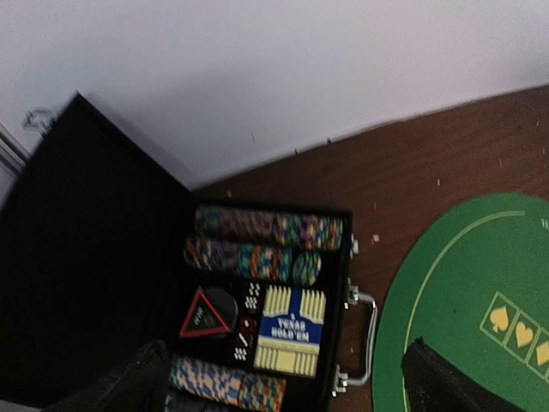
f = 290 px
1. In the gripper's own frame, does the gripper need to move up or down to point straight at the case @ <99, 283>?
down
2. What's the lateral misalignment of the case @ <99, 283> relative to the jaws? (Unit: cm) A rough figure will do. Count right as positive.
-18
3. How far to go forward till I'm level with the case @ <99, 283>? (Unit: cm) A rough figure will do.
12
